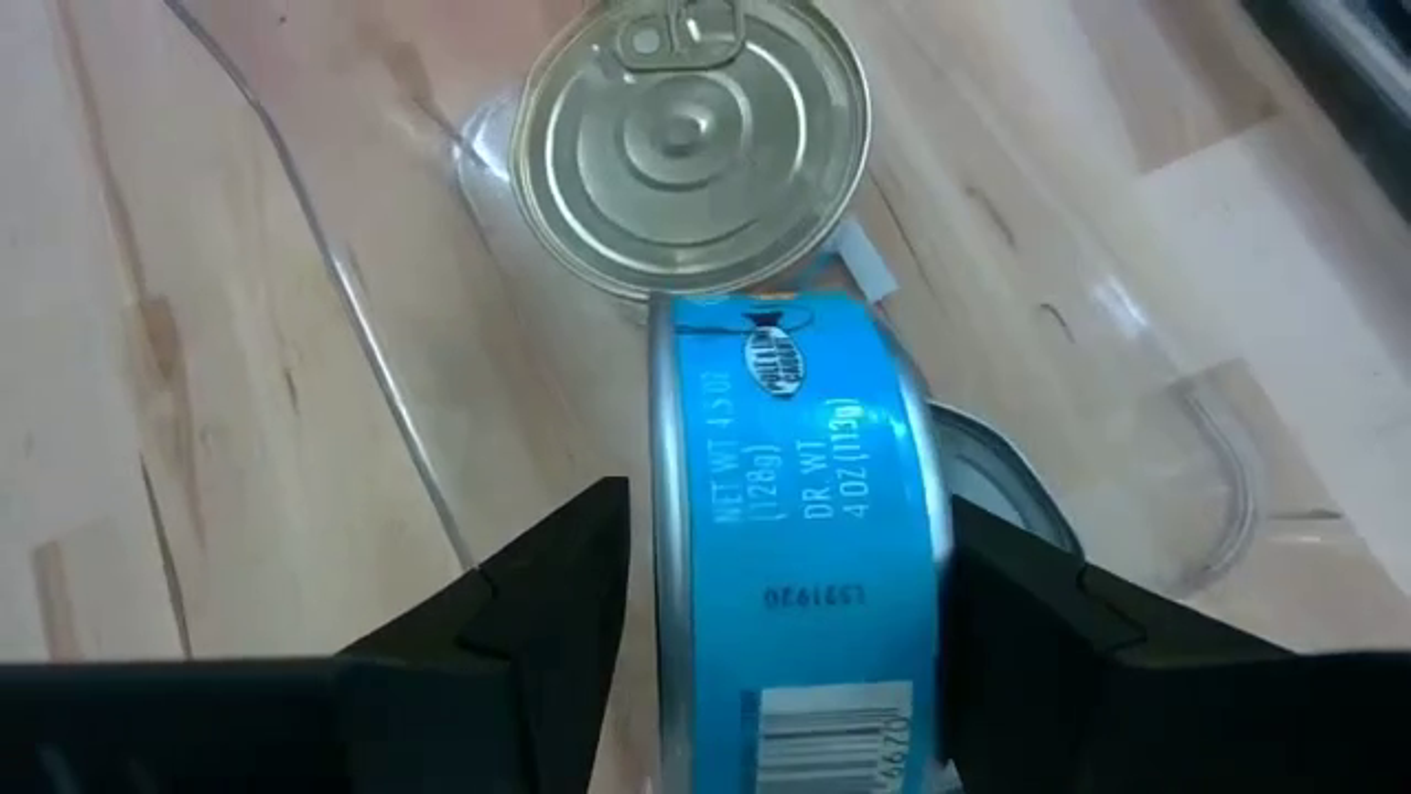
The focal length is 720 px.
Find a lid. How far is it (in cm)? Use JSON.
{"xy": [688, 166], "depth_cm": 16.9}
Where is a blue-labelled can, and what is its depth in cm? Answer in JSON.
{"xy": [801, 517], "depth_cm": 7.7}
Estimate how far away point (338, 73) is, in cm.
24.5
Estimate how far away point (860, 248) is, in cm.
20.3
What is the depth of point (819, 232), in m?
0.159
